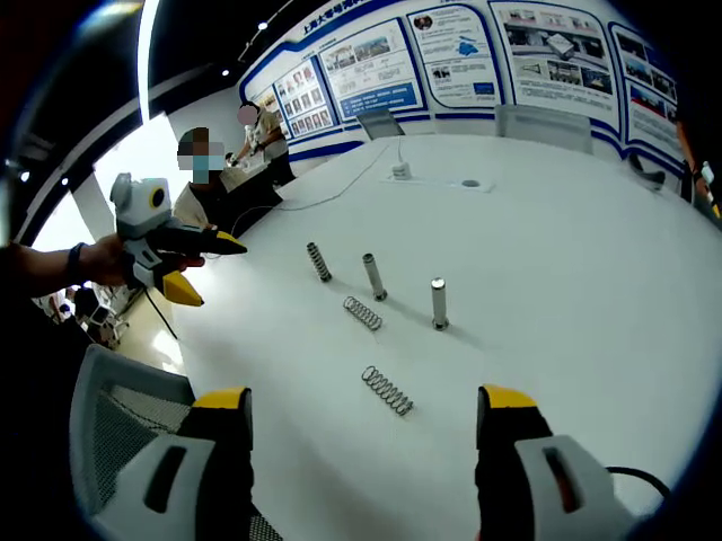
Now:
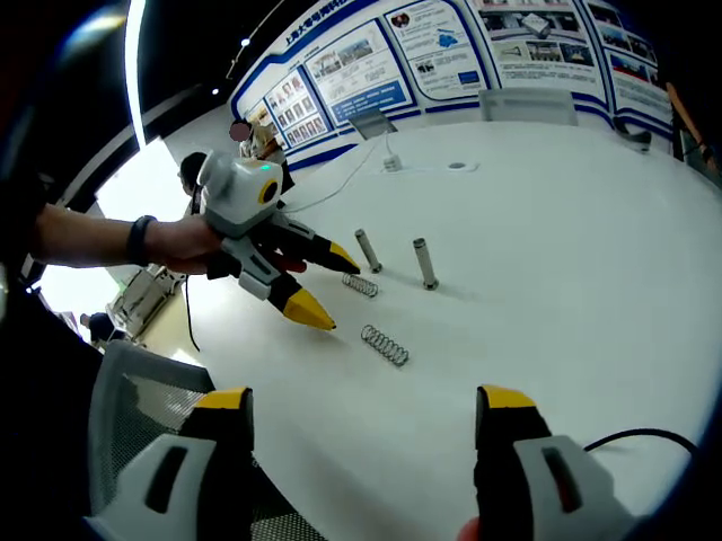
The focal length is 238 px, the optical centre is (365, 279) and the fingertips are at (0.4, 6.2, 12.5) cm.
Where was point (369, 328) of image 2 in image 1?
[372, 370]
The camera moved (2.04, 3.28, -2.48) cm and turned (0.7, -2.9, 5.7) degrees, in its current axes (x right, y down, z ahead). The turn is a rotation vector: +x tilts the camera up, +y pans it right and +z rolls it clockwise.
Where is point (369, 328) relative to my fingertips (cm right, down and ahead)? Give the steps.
Match in image 1: (372, 370)
Lens distortion: too large to triangulate
Estimated depth ≈ 22.1 cm
Right of the camera = (x − centre x) × depth / focal length = (369 − 365) × 22.1 / 238 = 0.4 cm
Down from the camera = (y − centre y) × depth / focal length = (328 − 279) × 22.1 / 238 = 4.6 cm
From the fingertips = (right, down, depth) − fingertips = (0.4, 4.6, 22.1) − (0.4, 6.2, 12.5) = (0.0, -1.6, 9.6) cm
Between the fingers? no
